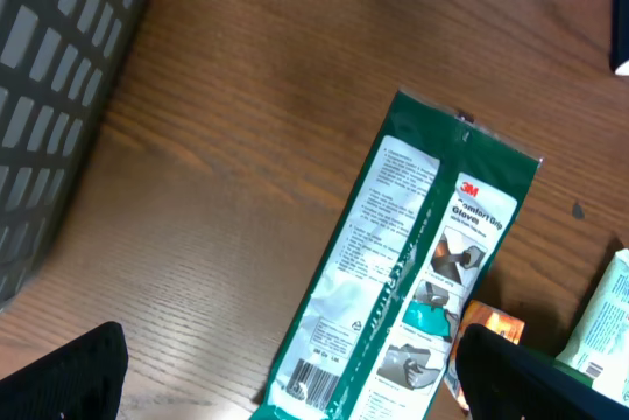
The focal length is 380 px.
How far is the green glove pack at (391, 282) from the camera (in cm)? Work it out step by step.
Real size ≈ 12.2 cm
Opposite edges: (325, 252), (460, 314)
Apparent size = √((460 - 325)² + (314 - 252)²) = 149 px
Distance = focal length · real size / apparent size = 380 · 12.2 / 149 = 31.1 cm
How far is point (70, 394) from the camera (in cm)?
7.5
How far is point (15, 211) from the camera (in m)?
0.216
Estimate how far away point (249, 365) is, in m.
0.317
